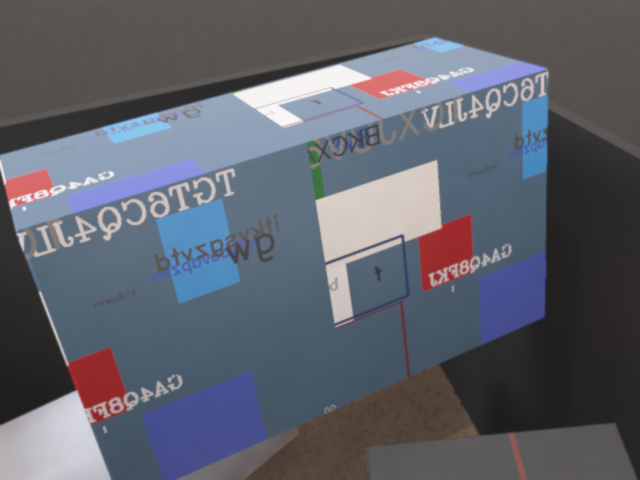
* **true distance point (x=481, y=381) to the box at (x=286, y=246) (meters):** 0.244
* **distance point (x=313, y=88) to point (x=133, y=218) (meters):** 0.087
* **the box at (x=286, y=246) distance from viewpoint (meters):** 0.215
